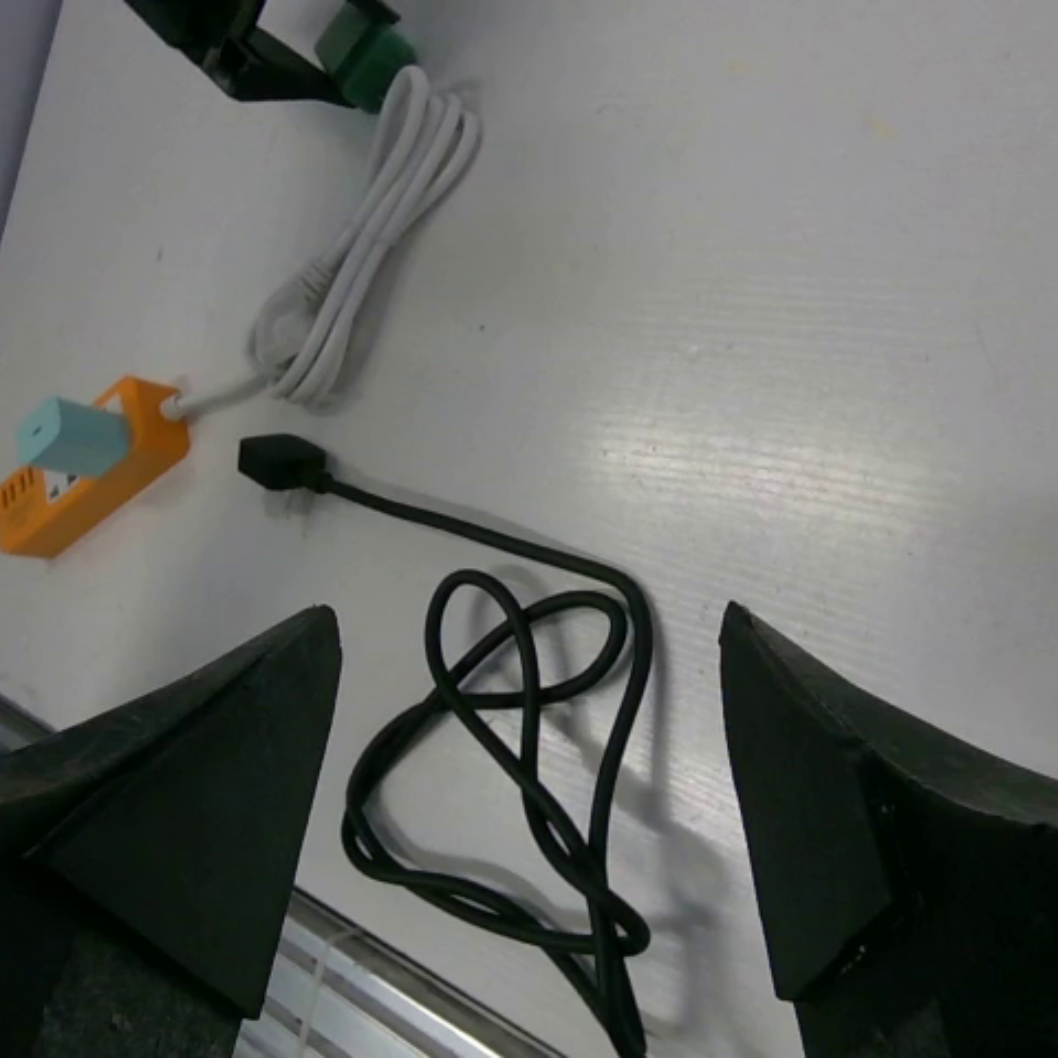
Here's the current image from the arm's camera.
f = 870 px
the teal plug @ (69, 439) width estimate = 39 mm
